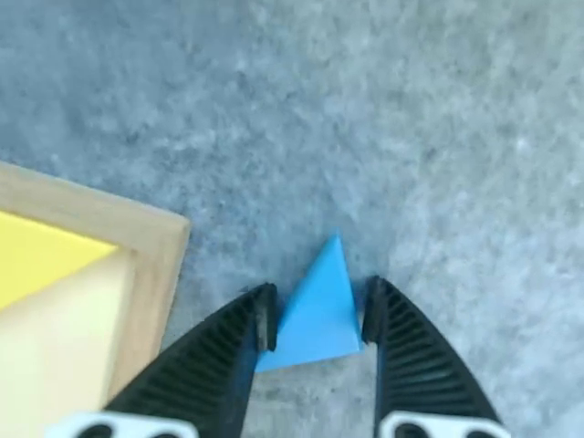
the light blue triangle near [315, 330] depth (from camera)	4.5 inches.
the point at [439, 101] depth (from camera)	4.2 inches.
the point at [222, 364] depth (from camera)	3.5 inches.
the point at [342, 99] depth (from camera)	4.2 inches.
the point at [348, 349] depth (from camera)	4.5 inches.
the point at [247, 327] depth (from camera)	4.0 inches.
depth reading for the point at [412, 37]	4.0 inches.
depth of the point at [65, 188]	4.1 inches.
